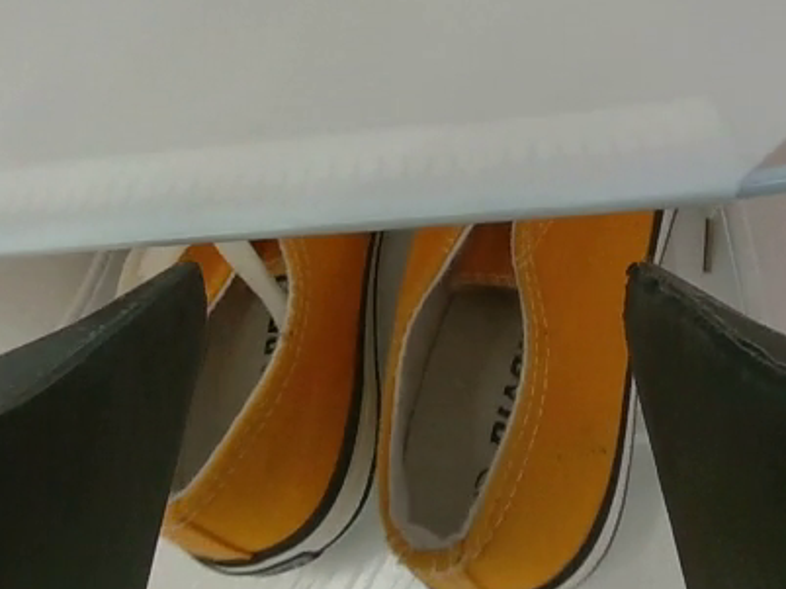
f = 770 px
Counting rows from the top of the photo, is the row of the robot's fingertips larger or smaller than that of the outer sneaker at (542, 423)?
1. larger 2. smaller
2
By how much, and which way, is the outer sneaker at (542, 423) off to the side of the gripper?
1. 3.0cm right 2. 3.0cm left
1
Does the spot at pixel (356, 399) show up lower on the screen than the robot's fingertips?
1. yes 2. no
1
